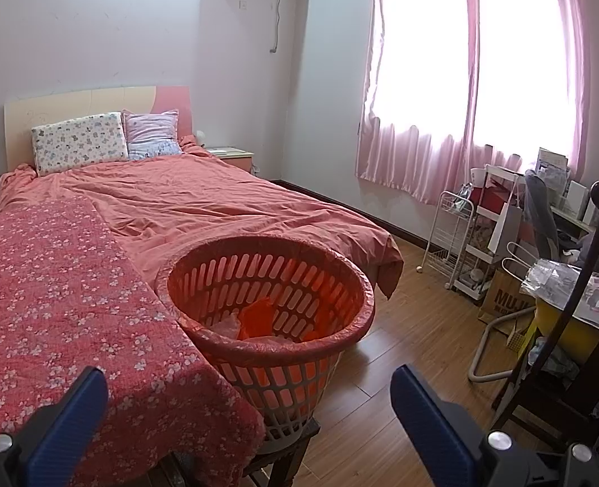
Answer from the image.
Q: Please report the distance between the lens and the bed seen at (225, 206). [m] Round it. Answer in JSON.
A: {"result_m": 1.4}
Q: Please report the distance between the lens and the orange slotted laundry basket seen at (342, 302). [m] Round it. Answer in JSON.
A: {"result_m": 0.5}
Q: Please report the distance between the lens and the small dark wooden stool seen at (281, 470). [m] Round it. Answer in JSON.
A: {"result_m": 0.6}
Q: Please report the distance between the lens and the spot at pixel (452, 111). [m] Round it. Answer in JSON.
A: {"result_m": 2.2}
